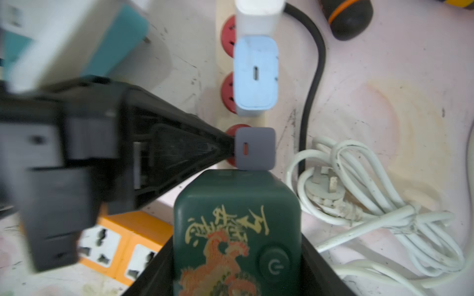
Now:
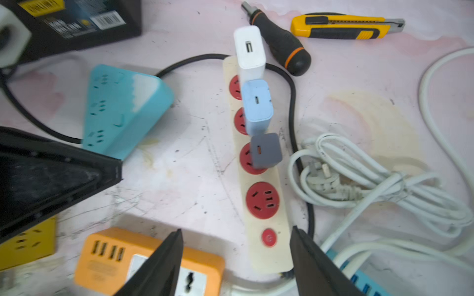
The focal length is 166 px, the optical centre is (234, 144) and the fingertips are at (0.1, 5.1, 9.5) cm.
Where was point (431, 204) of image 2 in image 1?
[430, 247]
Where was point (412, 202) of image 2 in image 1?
[412, 240]
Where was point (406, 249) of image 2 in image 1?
[379, 272]
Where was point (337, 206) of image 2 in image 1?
[329, 222]
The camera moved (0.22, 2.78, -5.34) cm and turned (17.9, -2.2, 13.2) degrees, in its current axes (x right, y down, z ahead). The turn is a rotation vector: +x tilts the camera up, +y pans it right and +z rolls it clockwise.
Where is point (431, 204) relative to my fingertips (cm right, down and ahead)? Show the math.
Same point in image 1: (430, 247)
Lens distortion: small
Corrected for the turn = (430, 247) rotated by (-17.9, 2.2, -13.2) degrees = (532, 276)
Parallax in x = 532 − 431 = 101 px
Pixels from centre = 532 − 234 = 298 px
Depth = (focal length × move right − pixels from centre × move ahead) / parallax = (166 × 0.22 − 298 × (-5.34)) / 101 = (36.52 − (-1591.32)) / 101 = 1627.84 / 101 = 16.1 cm
Right of the camera ≈ 19.1 cm
Down from the camera ≈ 5.5 cm
Offset = (right, down, depth) − fingertips = (19.1, 5.5, 16.1) − (0.1, 5.1, 9.5) = (19.0, 0.4, 6.6) cm
Is that point where the fingertips would close? no
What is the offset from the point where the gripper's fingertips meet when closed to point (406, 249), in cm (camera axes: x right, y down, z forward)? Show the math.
Same point in image 1: (379, 272)
Lens distortion: small
Corrected for the turn = (379, 272) rotated by (-17.9, 2.2, -13.2) degrees = (489, 334)
Parallax in y = 334 − 249 = 85 px
Pixels from centre = 334 − 144 = 190 px
Depth = (focal length × move down − pixels from centre × move ahead) / parallax = (166 × 2.78 − 190 × (-5.34)) / 85 = (461.48 − (-1014.6)) / 85 = 1476.08 / 85 = 17.4 cm
Right of the camera ≈ 18.1 cm
Down from the camera ≈ 10.3 cm
Offset = (right, down, depth) − fingertips = (18.1, 10.3, 17.4) − (0.1, 5.1, 9.5) = (18.0, 5.2, 7.9) cm
Is that point where the fingertips would close? no
